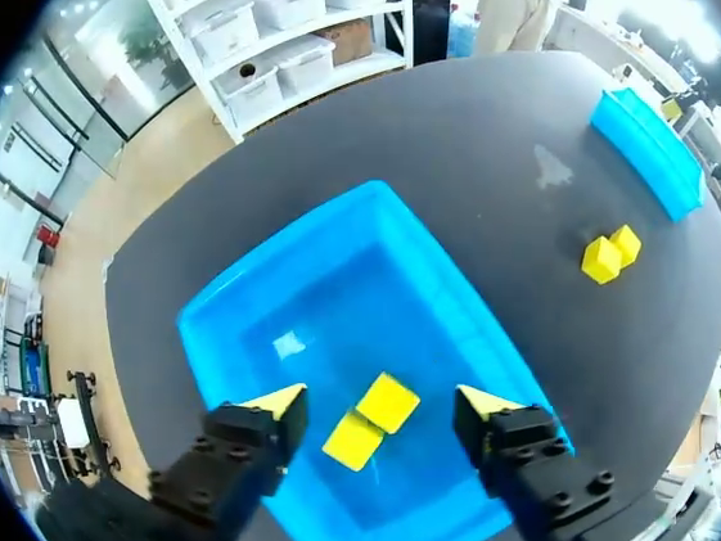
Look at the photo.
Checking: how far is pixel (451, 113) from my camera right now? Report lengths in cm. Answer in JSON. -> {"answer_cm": 28.0}
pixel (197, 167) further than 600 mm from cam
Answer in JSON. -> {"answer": true}
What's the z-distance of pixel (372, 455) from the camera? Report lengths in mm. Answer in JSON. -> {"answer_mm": 170}
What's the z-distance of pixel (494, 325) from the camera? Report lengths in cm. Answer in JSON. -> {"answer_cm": 13.4}
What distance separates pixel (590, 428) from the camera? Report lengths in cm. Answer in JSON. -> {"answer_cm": 14.6}
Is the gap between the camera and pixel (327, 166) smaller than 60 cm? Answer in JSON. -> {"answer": true}
